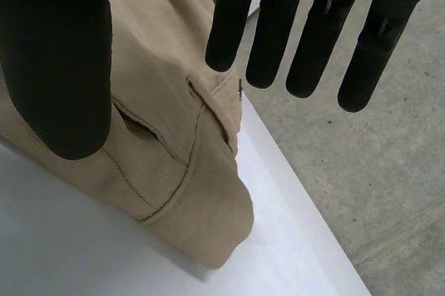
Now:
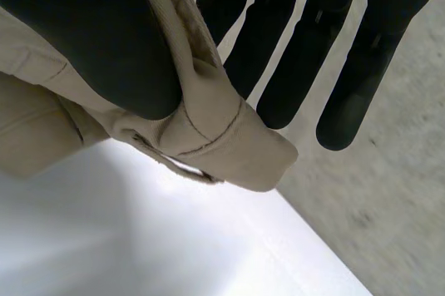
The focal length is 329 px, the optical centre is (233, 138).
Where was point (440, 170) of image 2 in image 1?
out of view
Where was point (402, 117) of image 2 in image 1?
out of view
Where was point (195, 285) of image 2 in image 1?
out of view
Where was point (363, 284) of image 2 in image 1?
out of view
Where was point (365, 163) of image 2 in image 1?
out of view
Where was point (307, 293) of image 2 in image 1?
out of view
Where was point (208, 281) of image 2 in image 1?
out of view
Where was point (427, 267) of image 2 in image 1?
out of view
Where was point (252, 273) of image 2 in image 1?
out of view
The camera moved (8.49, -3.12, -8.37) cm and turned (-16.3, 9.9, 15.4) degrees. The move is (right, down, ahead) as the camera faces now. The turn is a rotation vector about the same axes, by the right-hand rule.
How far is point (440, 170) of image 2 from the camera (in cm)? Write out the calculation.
Match in image 1: out of view, so can't triangulate
Depth ≈ 46.2 cm
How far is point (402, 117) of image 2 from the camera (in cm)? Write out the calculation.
Match in image 1: out of view, so can't triangulate
Depth ≈ 48.3 cm
